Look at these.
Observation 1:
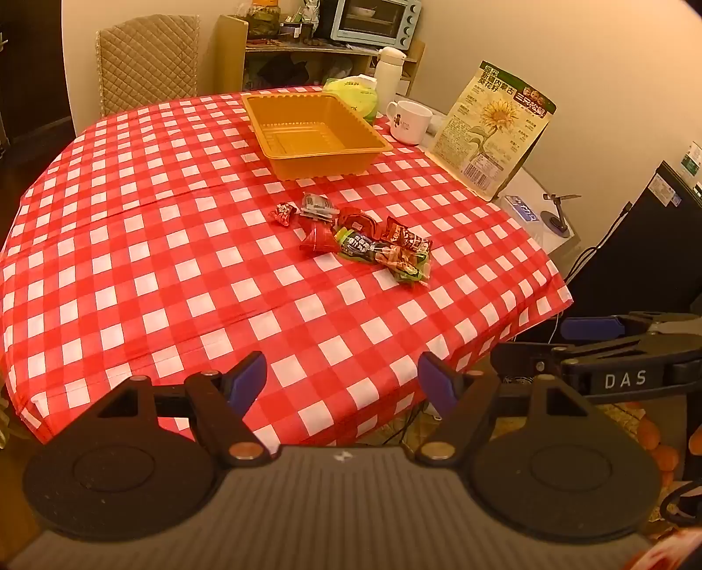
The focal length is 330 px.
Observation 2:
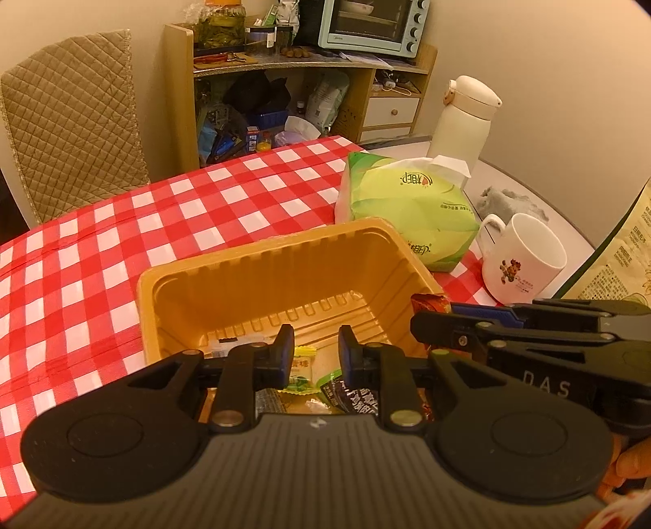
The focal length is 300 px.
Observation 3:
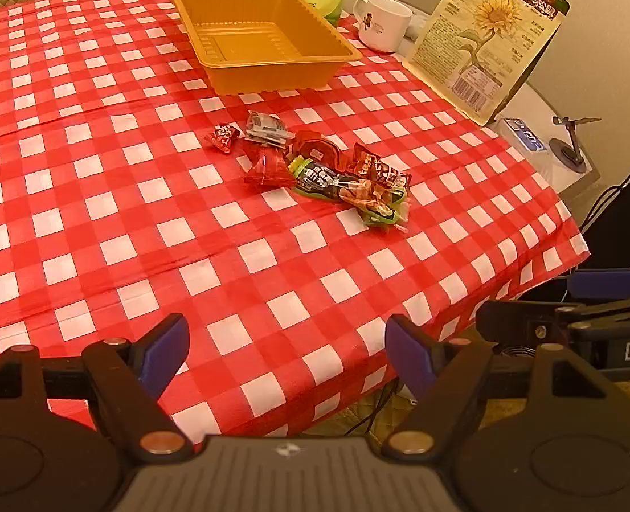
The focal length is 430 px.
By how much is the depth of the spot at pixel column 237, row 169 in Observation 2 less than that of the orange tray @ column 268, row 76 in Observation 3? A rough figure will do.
93 millimeters
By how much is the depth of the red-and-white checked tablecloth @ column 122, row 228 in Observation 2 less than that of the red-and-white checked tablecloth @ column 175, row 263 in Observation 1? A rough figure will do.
65 millimeters
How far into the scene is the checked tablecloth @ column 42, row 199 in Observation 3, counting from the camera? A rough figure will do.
345 millimeters
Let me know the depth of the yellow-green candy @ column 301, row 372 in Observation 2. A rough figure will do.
218 millimeters
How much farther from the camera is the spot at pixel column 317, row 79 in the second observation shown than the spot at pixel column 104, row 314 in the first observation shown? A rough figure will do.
767 millimeters
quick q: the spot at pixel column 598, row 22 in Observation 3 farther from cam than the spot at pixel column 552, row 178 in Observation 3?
yes
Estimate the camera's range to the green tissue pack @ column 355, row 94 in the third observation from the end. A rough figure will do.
660 millimeters
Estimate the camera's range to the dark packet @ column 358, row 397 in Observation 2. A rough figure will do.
202 millimeters
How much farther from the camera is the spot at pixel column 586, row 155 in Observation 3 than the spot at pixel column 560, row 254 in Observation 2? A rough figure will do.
439 millimeters
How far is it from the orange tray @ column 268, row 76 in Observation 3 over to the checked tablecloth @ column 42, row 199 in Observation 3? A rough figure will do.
306 millimeters
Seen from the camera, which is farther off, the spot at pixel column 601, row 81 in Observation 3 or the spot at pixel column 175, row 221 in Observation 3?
the spot at pixel column 601, row 81 in Observation 3
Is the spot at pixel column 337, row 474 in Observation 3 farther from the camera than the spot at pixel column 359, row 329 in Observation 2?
no
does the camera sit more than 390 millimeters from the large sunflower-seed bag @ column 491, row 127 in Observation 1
yes
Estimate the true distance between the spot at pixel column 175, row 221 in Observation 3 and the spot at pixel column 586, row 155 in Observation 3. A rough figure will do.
763 millimeters
